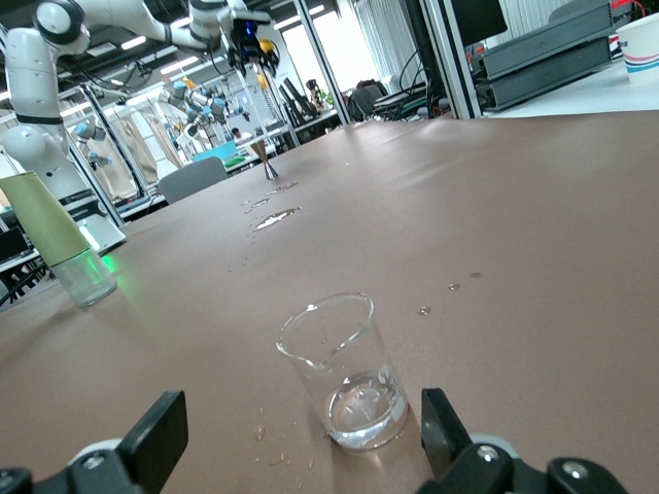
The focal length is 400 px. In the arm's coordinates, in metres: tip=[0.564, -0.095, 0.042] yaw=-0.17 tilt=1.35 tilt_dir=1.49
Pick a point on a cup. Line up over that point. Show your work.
Cup: at (376, 400)
Where the gripper would land: (348, 475)
Offset right in the picture ≈ 0.023 m
Offset up in the picture ≈ 0.015 m
Picture right, in the arm's axes = (cos(yaw), sin(yaw)) = (cos(-0.17), sin(-0.17)) = (0.986, -0.169)
Picture up, in the arm's axes = (-sin(yaw), cos(yaw)) = (0.169, 0.986)
Move = offset right × picture right + offset up × picture up = 0.023 × (0.986, -0.169) + 0.015 × (0.169, 0.986) = (0.025, 0.011) m
Goal = tip + move = (0.564, -0.095) + (0.025, 0.011) = (0.589, -0.084) m
Distance to move = √(0.025² + 0.011²) = 0.027 m
Lined up already (within 0.02 m)? 0.027 ≥ 0.02, so no
